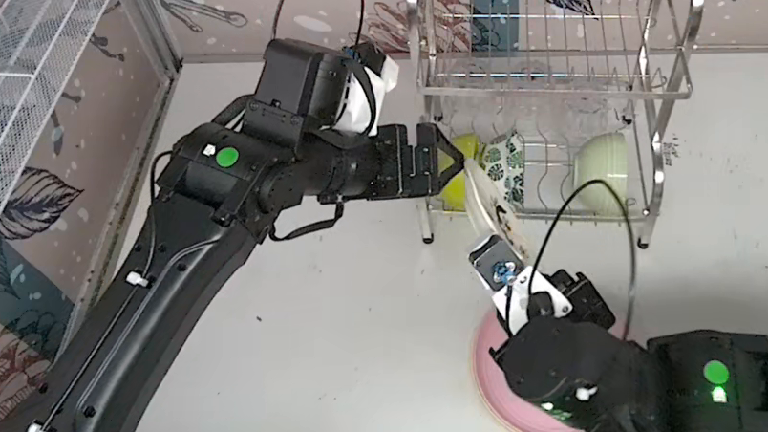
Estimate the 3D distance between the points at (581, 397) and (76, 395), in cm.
30.0
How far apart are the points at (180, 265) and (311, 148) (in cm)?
15.3
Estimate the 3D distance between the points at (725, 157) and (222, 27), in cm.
87.9
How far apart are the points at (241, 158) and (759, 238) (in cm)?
79.5
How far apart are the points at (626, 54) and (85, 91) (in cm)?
81.1
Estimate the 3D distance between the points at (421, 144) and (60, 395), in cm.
32.4
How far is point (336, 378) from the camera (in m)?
0.90
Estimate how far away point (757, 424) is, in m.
0.43
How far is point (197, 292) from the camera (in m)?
0.46
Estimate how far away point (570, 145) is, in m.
1.04
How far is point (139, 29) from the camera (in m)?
1.19
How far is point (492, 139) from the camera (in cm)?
94.4
